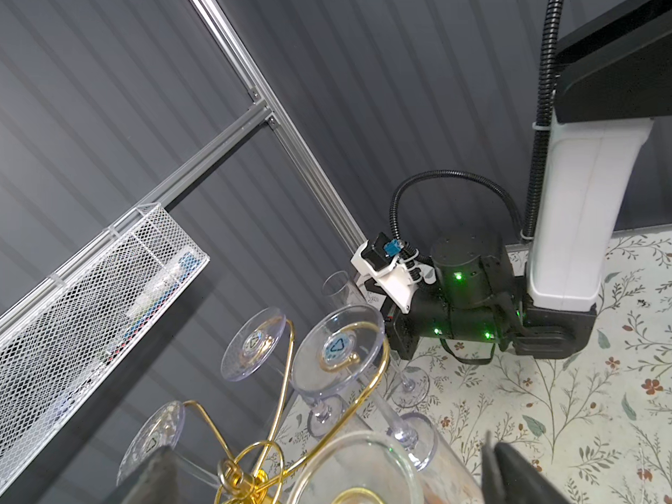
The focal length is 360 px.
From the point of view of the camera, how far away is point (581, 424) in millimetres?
439

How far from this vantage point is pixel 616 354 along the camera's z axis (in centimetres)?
47.2

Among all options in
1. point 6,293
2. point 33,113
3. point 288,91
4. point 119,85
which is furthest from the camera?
point 288,91

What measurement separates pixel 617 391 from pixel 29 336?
705 mm

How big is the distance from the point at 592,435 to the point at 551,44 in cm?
40.1

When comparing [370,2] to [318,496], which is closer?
[318,496]

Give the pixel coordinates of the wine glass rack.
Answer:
(256, 484)

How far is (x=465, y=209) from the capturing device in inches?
30.77

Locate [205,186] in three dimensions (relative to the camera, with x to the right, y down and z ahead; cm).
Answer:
(-25.5, -12.0, 70.4)

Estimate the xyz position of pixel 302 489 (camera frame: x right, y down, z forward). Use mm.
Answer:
(-16, 107, 173)

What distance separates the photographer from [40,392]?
40.4cm

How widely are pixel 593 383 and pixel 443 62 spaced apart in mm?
498

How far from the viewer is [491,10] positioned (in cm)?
53.6

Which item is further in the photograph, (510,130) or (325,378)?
(510,130)

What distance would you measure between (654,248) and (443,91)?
0.398m

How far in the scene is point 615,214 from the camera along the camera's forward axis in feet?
0.930

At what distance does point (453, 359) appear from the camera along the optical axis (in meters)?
0.605

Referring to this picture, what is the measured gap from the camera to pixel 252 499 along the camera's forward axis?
0.219 m
